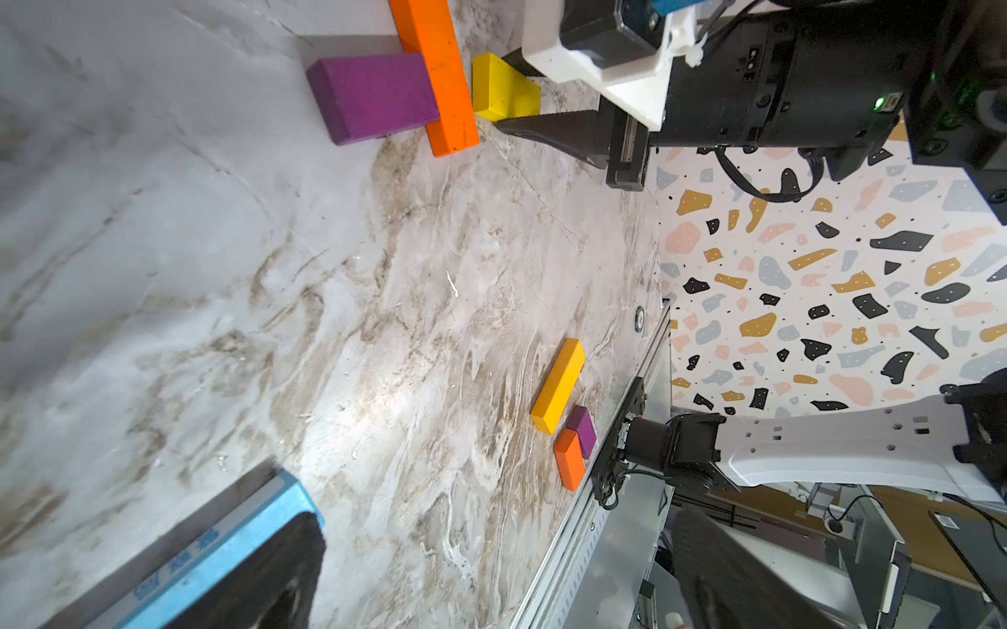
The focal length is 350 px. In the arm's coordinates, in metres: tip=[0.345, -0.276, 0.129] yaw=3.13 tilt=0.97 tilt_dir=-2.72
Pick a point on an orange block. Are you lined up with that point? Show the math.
Orange block: at (568, 444)
Where the gripper would land if lowered vertically: (301, 425)
Offset right in the picture ≈ 0.255 m
Offset up in the picture ≈ -0.096 m
Picture right, in the arm's axes = (cos(yaw), sin(yaw)) = (cos(3.13), sin(3.13)) = (-1.000, 0.012)
Picture up, in the arm's axes = (-sin(yaw), cos(yaw)) = (-0.012, -1.000)
Move = offset right × picture right + offset up × picture up = 0.255 × (-1.000, 0.012) + (-0.096) × (-0.012, -1.000) = (-0.254, 0.099) m
Goal = tip + move = (0.345, -0.276) + (-0.254, 0.099) = (0.091, -0.177) m
Length of the move = √((-0.254)² + 0.099²) = 0.273 m
Lined up (within 0.02 m)? 0.273 ≥ 0.02, so no
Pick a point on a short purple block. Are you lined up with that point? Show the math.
Short purple block: at (372, 93)
Where the gripper would land if lowered vertically: (301, 425)
Offset right in the picture ≈ 0.031 m
Offset up in the picture ≈ 0.141 m
Picture right, in the arm's axes = (cos(yaw), sin(yaw)) = (cos(3.13), sin(3.13)) = (-1.000, 0.012)
Picture up, in the arm's axes = (-sin(yaw), cos(yaw)) = (-0.012, -1.000)
Move = offset right × picture right + offset up × picture up = 0.031 × (-1.000, 0.012) + 0.141 × (-0.012, -1.000) = (-0.033, -0.141) m
Goal = tip + move = (0.345, -0.276) + (-0.033, -0.141) = (0.312, -0.417) m
Length of the move = √((-0.033)² + (-0.141)²) = 0.145 m
Lined up (within 0.02 m)? 0.145 ≥ 0.02, so no
